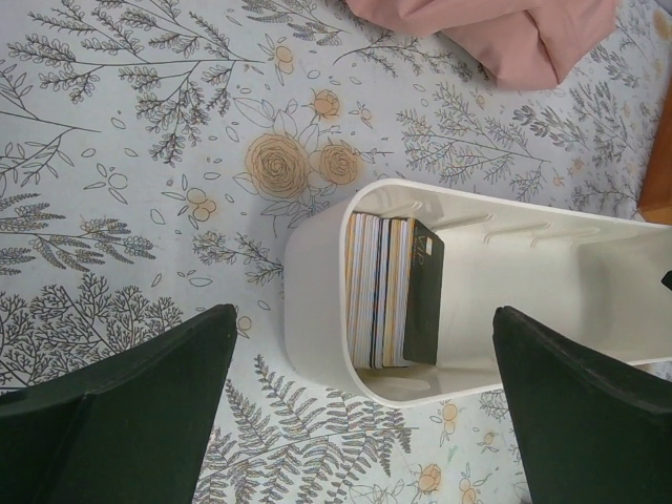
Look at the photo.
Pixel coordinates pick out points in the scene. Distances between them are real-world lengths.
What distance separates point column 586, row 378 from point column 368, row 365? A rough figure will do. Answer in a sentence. Point column 586, row 378 and point column 368, row 365 sit about 17 centimetres from each other.
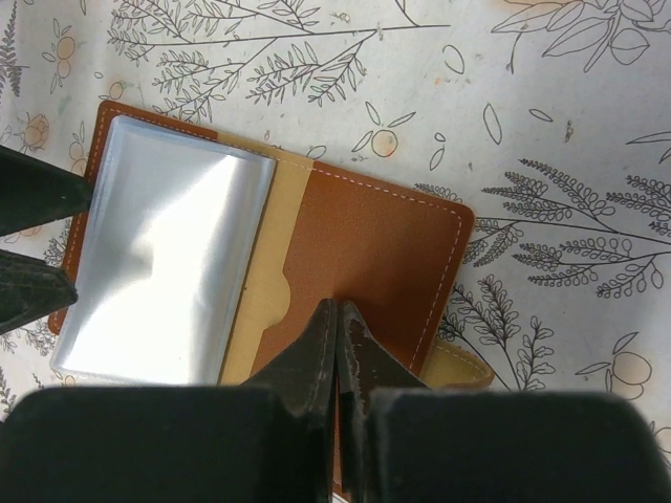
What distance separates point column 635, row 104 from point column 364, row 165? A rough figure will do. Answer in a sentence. Point column 635, row 104 and point column 364, row 165 sit about 8 centimetres from each other.
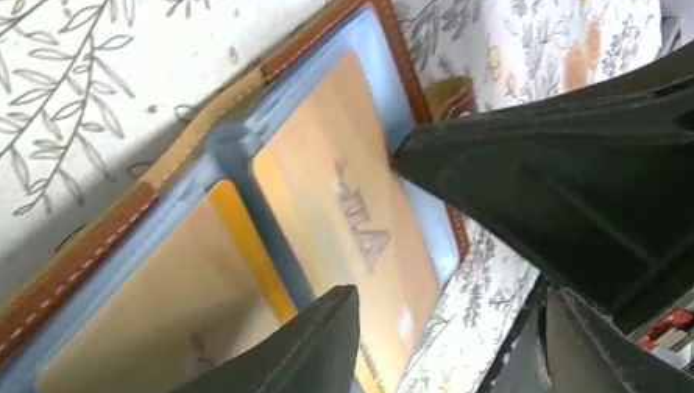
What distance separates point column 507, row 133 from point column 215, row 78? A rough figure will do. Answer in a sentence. Point column 507, row 133 and point column 215, row 78 sit about 8 centimetres from each other.
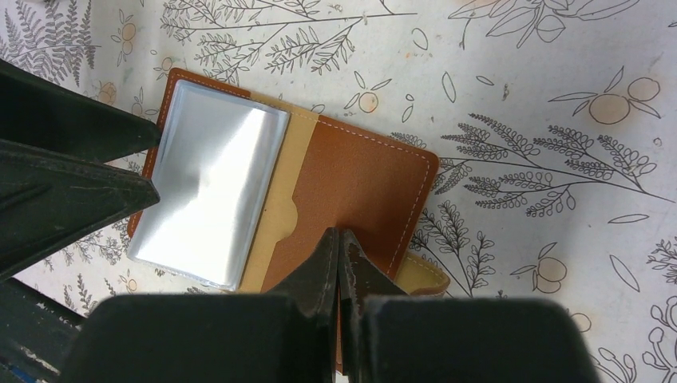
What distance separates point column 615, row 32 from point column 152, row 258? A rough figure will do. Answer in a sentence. Point column 615, row 32 and point column 152, row 258 sit about 22 centimetres from each other.
